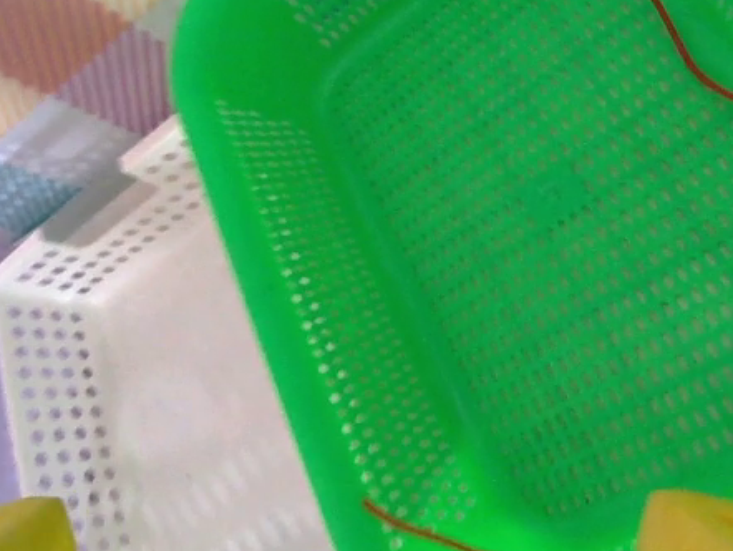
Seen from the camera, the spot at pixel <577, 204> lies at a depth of 0.325 m.
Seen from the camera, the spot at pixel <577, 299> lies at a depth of 0.318 m.
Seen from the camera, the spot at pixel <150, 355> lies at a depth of 0.458 m.
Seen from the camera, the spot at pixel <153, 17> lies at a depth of 0.413 m.
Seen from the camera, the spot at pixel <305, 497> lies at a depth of 0.379 m.
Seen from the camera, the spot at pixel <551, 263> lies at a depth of 0.327 m.
